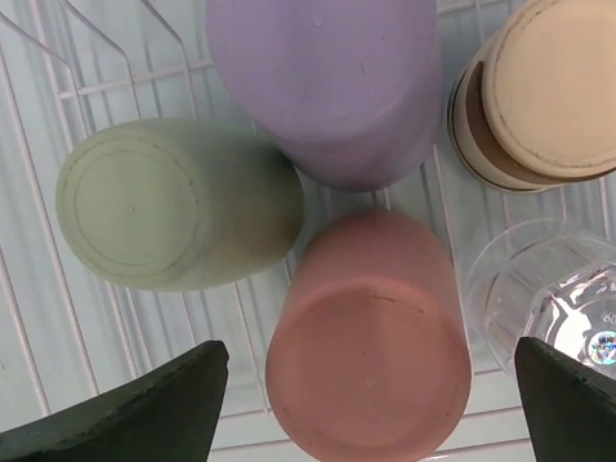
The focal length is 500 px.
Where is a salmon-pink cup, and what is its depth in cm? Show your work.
Location: (369, 365)
Edges: (267, 360), (463, 326)
Span in the image = sqrt((463 - 267)**2 + (360 - 326)**2) = 199 px
True span ~ 5.8 cm
Distance = focal length * true span / span in the image = 500 * 5.8 / 199 = 14.6 cm
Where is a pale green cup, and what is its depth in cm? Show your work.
Location: (172, 204)
Edges: (179, 119), (179, 289)
Span in the image = 289 - 119 = 170 px
True span ~ 5.8 cm
Distance = focal length * true span / span in the image = 500 * 5.8 / 170 = 17.1 cm
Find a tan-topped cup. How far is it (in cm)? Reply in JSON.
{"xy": [565, 94], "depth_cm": 17.0}
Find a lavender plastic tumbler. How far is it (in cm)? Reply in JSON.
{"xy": [329, 58], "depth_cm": 13.1}
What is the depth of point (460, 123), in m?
0.226
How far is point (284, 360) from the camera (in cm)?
14.5
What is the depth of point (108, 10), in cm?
27.6
